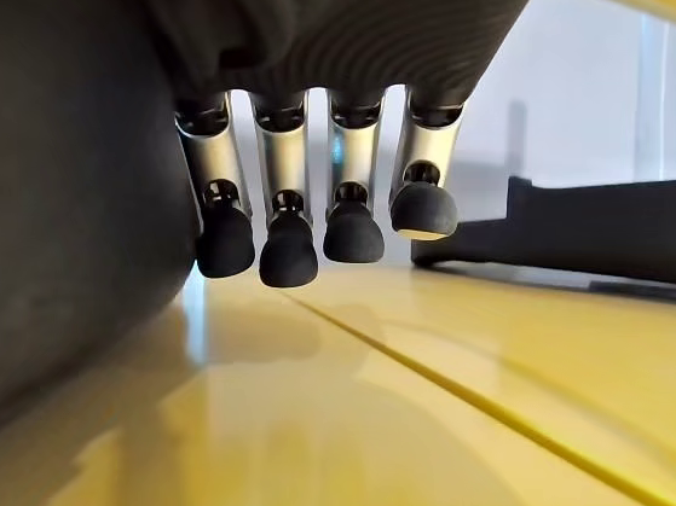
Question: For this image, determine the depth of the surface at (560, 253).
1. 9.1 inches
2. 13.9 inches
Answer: 1

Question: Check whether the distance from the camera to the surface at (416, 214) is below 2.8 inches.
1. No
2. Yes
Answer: 1

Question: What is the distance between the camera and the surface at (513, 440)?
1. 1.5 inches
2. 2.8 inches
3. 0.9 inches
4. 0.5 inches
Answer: 2

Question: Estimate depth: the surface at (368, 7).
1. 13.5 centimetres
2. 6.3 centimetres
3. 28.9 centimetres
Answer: 2

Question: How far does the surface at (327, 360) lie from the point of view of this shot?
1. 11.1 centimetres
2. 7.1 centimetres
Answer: 1

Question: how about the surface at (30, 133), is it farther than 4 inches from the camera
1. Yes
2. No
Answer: 2

